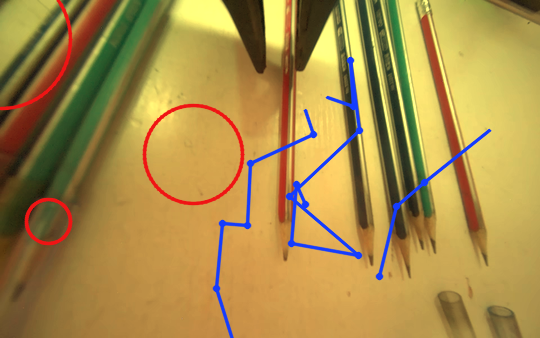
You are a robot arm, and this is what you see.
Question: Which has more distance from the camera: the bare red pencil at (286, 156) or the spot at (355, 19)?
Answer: spot at (355, 19)

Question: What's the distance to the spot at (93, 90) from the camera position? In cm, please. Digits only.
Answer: 7.8

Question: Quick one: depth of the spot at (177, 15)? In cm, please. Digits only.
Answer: 9.5

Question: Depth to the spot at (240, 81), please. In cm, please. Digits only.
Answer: 9.7

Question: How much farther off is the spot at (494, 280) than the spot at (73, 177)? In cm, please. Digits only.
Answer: 4.5

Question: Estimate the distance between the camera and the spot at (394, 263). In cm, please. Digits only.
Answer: 10.0

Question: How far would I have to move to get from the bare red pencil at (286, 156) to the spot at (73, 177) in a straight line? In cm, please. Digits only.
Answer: 8.4

